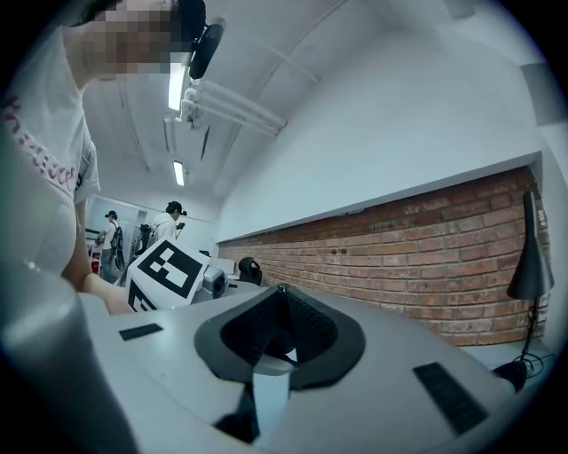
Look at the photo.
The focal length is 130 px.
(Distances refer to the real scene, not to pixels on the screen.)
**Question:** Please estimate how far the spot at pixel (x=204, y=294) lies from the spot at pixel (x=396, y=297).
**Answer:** About 75.6 centimeters

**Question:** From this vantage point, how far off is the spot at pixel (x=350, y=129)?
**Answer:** About 74.2 centimeters

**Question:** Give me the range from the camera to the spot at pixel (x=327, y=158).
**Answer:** About 89.1 centimeters

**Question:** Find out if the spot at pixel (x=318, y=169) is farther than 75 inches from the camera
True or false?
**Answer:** False

